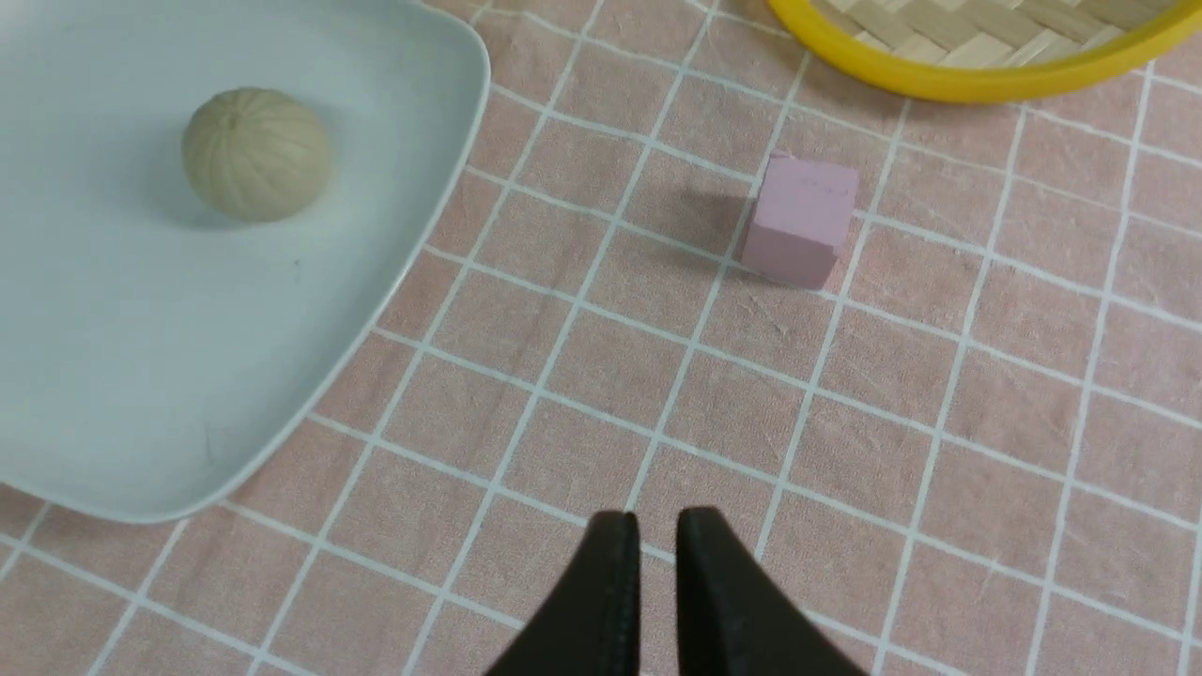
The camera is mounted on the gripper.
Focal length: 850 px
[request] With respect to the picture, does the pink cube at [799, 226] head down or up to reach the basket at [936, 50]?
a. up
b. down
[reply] a
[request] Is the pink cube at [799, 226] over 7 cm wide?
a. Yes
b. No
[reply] b
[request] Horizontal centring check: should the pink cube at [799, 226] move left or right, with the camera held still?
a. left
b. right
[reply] a
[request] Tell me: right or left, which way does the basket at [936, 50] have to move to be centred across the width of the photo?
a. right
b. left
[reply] b
